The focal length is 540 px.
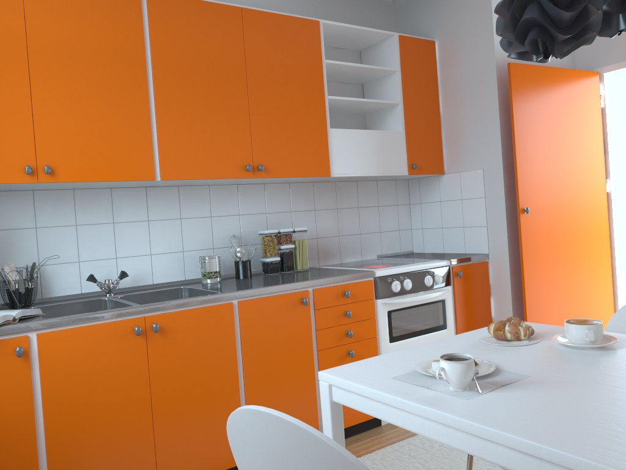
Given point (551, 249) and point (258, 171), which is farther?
point (551, 249)

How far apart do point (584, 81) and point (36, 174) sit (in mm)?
3376

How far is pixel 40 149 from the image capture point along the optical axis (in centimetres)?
235

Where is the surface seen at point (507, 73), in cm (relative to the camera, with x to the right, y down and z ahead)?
(133, -98, 343)

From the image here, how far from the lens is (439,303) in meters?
3.25

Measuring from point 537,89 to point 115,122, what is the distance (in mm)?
2531

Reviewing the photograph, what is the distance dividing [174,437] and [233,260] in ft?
3.83

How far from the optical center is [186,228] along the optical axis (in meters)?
3.09

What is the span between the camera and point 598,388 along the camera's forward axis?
44.8 inches

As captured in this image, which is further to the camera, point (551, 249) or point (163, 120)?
point (551, 249)

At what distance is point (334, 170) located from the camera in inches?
128

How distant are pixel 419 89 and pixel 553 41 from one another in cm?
282

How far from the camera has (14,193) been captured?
2607 mm

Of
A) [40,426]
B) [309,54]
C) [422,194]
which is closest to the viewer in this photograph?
[40,426]

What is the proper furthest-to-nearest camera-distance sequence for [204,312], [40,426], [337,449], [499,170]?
1. [499,170]
2. [204,312]
3. [40,426]
4. [337,449]

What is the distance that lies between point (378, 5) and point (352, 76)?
2.44ft

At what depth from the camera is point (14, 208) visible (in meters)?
2.60

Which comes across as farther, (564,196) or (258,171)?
(564,196)

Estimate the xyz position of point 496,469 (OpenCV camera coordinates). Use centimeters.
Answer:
(88, 106, 239)

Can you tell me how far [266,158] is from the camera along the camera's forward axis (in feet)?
9.74

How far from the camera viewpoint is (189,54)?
2.74 metres

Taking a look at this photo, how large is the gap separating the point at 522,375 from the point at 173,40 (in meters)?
2.23

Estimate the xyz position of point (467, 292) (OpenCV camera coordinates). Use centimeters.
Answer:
(107, 39, 339)
